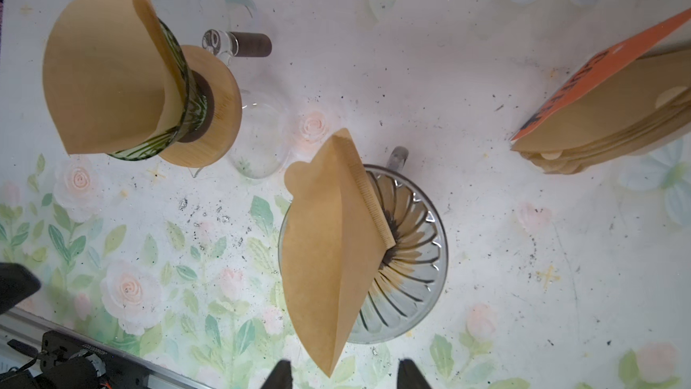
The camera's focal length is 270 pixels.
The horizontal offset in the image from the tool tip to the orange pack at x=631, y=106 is 9 in to the right.
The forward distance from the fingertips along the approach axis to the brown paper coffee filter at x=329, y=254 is 2 in.
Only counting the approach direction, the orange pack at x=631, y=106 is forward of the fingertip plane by 7 in.
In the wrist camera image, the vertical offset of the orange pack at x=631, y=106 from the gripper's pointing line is 3 in up.
